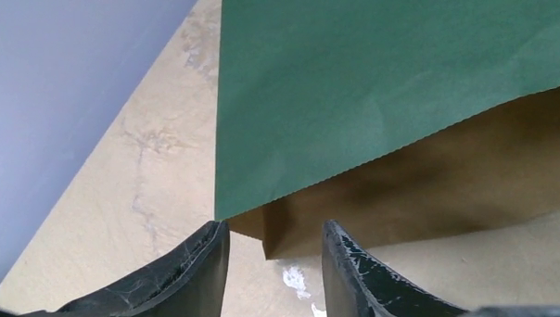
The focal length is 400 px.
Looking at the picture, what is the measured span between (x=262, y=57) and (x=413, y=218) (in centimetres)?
13.8

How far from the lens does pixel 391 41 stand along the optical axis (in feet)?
0.62

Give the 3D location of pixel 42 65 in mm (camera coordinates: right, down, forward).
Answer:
(-250, -98, 426)

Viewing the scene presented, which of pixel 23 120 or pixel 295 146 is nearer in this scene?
pixel 295 146

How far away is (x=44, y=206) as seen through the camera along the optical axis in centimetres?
47.1

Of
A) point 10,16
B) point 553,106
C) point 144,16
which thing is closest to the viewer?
point 553,106

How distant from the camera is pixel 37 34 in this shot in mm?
415

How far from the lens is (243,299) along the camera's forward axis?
0.28 m

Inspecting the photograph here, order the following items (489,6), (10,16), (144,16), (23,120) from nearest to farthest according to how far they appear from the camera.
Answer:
(489,6) < (10,16) < (23,120) < (144,16)

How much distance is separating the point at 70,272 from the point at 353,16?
33.8 centimetres

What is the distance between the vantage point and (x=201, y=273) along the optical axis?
103 mm

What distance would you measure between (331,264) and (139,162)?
316 millimetres

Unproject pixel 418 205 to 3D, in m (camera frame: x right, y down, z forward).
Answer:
(0.089, 0.030, 0.253)

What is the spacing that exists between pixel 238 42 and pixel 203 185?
133mm

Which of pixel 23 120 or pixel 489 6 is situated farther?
pixel 23 120

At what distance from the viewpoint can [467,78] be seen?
0.495 ft

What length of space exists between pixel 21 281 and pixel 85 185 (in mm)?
112

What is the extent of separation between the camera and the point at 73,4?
428mm

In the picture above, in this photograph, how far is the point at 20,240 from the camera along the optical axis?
0.46m

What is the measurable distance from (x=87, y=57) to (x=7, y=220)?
202 millimetres

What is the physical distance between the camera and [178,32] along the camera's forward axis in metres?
0.46

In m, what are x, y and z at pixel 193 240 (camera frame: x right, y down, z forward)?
(-0.026, 0.024, 0.120)

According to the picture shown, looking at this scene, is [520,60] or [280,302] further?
[280,302]
